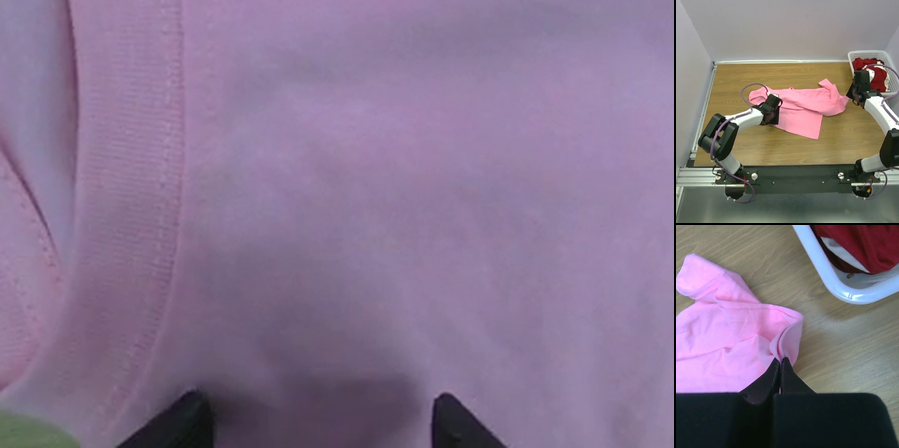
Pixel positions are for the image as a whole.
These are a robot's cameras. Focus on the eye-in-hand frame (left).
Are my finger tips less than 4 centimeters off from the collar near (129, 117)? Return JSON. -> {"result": false}
